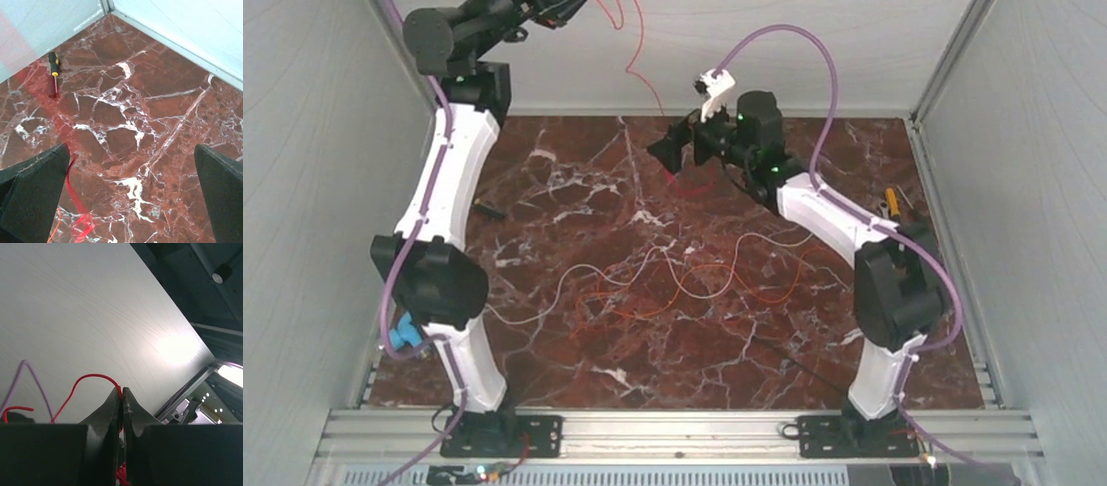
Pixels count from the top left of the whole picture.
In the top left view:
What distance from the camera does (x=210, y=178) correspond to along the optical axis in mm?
93

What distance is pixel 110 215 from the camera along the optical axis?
36.0cm

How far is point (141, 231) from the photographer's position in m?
0.335

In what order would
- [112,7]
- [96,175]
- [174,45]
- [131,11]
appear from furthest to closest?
1. [112,7]
2. [131,11]
3. [174,45]
4. [96,175]

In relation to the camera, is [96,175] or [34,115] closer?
[96,175]

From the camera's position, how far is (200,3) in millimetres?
412

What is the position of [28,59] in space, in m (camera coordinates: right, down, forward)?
(-0.279, -0.186, 0.646)

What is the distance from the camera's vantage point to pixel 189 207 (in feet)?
1.104

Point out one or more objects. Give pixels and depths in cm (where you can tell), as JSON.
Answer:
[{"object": "blurred red strand", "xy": [79, 204]}, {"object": "yellow-handled screwdriver", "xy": [54, 64], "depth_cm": 57.4}]

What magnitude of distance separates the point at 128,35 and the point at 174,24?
13.8cm

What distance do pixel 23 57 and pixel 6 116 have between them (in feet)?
0.693

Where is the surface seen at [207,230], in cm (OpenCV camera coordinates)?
(4.1, 5.1, 9.7)

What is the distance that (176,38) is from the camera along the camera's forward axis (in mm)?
541

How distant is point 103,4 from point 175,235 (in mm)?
687

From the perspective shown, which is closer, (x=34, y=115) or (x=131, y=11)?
(x=34, y=115)

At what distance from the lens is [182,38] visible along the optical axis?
524mm

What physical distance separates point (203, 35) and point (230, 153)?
26.4 cm

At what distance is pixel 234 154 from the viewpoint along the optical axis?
14.28 inches
